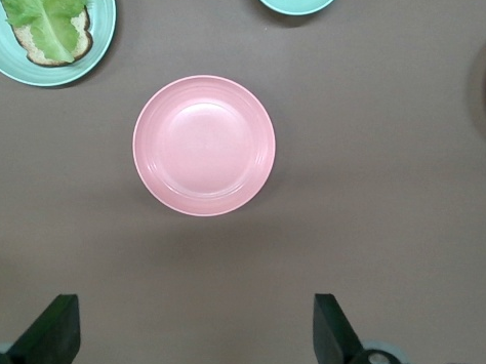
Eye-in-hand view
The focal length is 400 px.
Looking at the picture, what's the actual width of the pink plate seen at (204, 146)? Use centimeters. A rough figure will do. 20 centimeters
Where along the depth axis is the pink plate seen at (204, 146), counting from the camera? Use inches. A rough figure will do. 23 inches
